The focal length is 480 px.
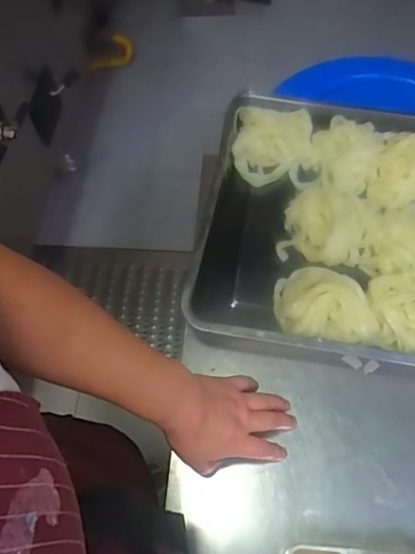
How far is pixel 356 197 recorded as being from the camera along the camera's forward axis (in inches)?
26.23

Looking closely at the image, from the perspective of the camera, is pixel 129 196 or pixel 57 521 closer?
pixel 57 521

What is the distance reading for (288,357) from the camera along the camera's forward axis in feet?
1.919

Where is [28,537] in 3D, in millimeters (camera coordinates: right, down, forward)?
(-73, 106, 203)

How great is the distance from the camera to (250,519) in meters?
0.515

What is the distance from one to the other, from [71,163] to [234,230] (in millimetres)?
815

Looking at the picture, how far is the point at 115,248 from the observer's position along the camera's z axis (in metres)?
1.479

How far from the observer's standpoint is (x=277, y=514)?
0.513 metres

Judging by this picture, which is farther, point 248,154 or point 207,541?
point 248,154

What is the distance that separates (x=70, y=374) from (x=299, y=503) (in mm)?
289

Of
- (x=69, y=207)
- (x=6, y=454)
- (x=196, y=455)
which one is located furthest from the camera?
(x=69, y=207)

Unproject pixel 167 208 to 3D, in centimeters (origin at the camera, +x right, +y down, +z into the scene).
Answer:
(-12.6, -21.5, 150.0)

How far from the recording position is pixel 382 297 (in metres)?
0.562

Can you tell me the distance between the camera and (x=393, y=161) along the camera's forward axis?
66.1cm

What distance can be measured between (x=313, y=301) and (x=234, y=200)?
0.683 feet

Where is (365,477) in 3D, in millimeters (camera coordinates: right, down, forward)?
(169, 215, 522)

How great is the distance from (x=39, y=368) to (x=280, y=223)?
1.293 feet

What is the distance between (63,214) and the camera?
1463 millimetres

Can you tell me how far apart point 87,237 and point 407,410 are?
1137 millimetres

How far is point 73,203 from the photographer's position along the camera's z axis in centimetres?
145.5

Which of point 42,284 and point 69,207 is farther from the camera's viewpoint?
point 69,207

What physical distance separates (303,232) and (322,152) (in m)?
0.133

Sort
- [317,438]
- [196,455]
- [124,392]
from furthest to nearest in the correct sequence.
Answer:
[317,438] > [196,455] > [124,392]
